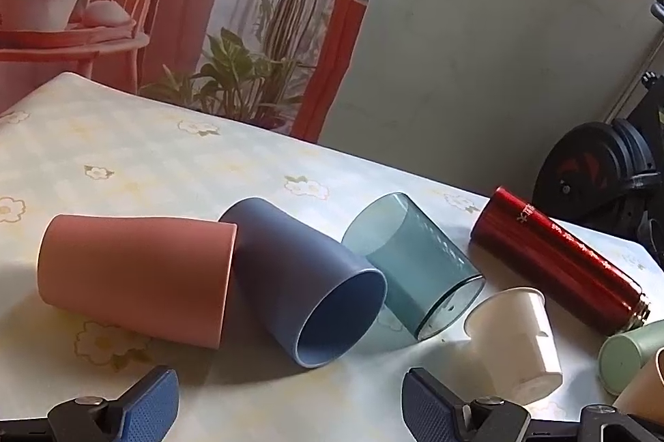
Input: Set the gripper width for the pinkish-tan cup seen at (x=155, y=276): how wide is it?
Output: That'd be about 0.06 m.
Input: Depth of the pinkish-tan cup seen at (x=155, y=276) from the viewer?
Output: Close to 0.25 m.
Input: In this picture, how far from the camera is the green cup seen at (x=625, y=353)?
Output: About 0.36 m.
